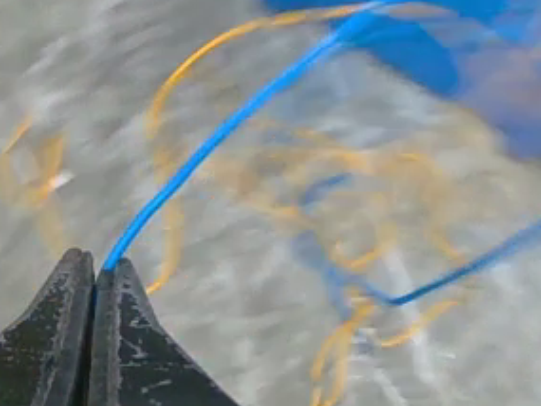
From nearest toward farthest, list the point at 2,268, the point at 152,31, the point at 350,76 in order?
1. the point at 2,268
2. the point at 152,31
3. the point at 350,76

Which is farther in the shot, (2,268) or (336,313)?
(336,313)

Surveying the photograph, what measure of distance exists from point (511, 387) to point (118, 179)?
0.189 meters

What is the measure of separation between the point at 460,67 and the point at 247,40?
0.101 meters

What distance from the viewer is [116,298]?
0.380 feet

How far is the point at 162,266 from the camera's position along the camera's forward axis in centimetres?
33.4

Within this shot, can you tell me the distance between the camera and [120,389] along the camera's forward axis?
0.275 ft

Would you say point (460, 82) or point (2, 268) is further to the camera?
point (460, 82)

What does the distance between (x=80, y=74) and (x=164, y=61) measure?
40 millimetres

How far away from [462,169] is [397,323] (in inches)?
3.49

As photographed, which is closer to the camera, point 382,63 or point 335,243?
point 335,243

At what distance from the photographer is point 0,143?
0.329 m

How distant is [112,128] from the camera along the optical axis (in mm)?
350

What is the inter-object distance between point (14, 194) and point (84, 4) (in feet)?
0.335

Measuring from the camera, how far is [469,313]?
378 mm

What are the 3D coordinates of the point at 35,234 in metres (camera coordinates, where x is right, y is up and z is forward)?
(-0.095, -0.013, 0.320)

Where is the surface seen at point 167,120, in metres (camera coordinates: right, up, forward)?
(-0.046, 0.037, 0.362)

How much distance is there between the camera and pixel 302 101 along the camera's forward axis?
0.391 m

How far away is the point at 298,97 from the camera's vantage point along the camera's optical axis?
1.284ft

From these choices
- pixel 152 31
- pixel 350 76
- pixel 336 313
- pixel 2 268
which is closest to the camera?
pixel 2 268

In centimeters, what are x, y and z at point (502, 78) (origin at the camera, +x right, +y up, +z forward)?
(10.6, 5.9, 40.5)

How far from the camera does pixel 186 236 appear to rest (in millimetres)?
343
